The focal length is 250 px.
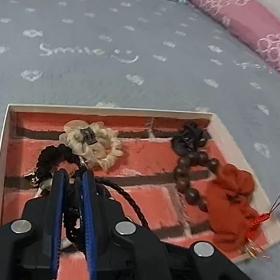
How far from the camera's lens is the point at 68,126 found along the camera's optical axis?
1.085 ft

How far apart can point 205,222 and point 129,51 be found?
17.99 inches

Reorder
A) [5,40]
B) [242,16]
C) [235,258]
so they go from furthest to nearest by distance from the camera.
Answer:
1. [242,16]
2. [5,40]
3. [235,258]

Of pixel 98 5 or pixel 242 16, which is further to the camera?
pixel 242 16

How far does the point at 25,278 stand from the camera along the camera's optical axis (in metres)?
0.060

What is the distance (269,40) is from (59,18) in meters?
0.834

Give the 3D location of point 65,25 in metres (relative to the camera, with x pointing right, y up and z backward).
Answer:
(-0.201, 0.329, -0.651)

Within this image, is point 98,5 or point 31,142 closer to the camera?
point 31,142

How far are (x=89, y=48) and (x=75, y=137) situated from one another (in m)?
0.337

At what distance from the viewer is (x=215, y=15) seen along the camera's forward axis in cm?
117.3

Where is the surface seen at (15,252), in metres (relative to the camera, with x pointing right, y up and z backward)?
(-0.033, -0.033, -0.061)

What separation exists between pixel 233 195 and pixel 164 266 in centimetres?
25.1

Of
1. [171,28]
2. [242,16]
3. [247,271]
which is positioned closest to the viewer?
[247,271]

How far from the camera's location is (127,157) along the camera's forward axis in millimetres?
340

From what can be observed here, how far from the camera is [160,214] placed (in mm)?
290

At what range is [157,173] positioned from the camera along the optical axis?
1.101 feet

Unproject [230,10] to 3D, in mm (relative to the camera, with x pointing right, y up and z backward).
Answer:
(496, 620, -1106)

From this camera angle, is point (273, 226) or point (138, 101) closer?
point (273, 226)

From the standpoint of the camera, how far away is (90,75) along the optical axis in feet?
1.546

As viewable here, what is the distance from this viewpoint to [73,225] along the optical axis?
109mm

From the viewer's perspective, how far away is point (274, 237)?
0.285 m

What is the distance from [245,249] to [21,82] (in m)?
0.426

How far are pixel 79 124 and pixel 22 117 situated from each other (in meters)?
0.079
